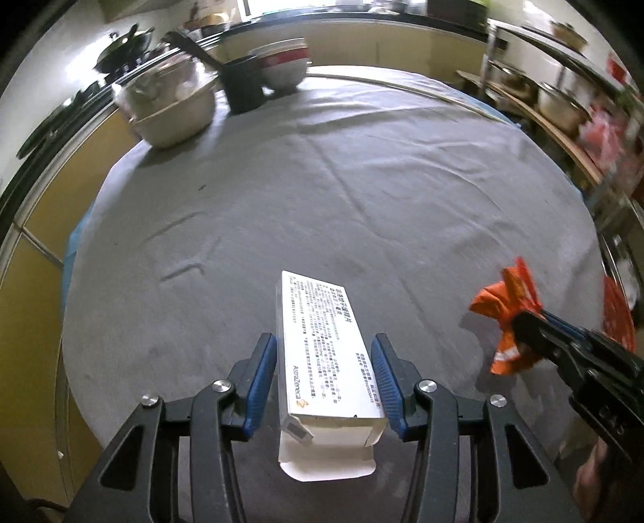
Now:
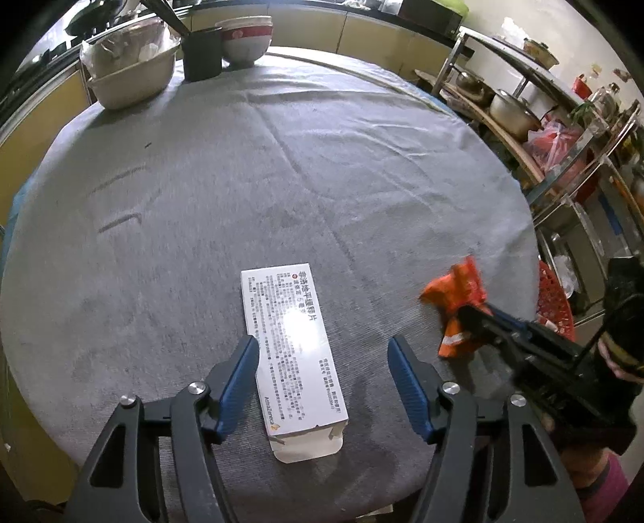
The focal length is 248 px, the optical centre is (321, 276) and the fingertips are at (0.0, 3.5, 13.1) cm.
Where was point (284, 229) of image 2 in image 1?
[350, 279]
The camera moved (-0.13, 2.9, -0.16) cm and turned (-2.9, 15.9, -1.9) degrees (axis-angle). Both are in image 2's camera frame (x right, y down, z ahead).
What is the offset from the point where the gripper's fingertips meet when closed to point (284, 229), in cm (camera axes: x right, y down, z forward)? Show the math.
Match in image 1: (350, 279)
Lens distortion: small
Corrected for the turn = (350, 279) rotated by (2.9, -15.9, 1.9) degrees = (281, 266)
Parallax in y = 266 - 229 = 37 px
Pixels from centre = 266 - 276 = -10 px
Depth = (focal length * move down - pixels from centre * move ahead) / parallax = (248 * 2.9 - (-10) * (-0.16)) / 37 = (719.2 - 1.6) / 37 = 717.6 / 37 = 19.4 cm
Right of the camera = (x - centre x) * depth / focal length = (284 - 321) * 19.4 / 248 = -2.9 cm
Down from the camera = (y - centre y) * depth / focal length = (229 - 276) * 19.4 / 248 = -3.7 cm
From the fingertips = (right, down, depth) - fingertips = (-2.9, -3.7, 19.4) - (0.0, 3.5, 13.1) = (-2.9, -7.2, 6.3) cm
Would the fingertips close on that exact spot? no
